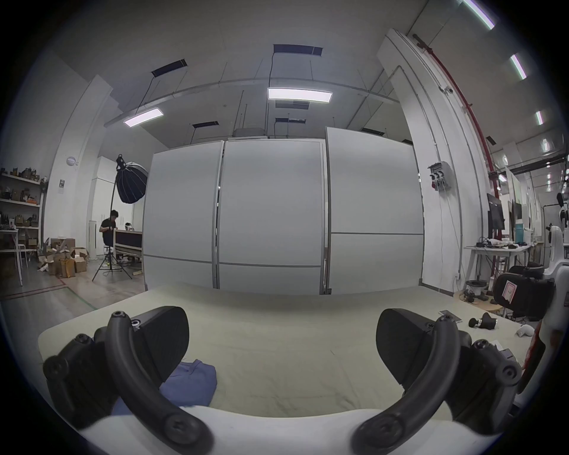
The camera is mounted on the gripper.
How far is pixel (301, 246) from where the picture was taken? -> 1.49 metres
Between pixel (307, 82) and pixel (231, 119), which is nearer the lens? -> pixel (307, 82)
distance from camera to pixel (285, 327)? -> 0.65 metres
Estimate depth: pixel (328, 187). -> 1.52 metres
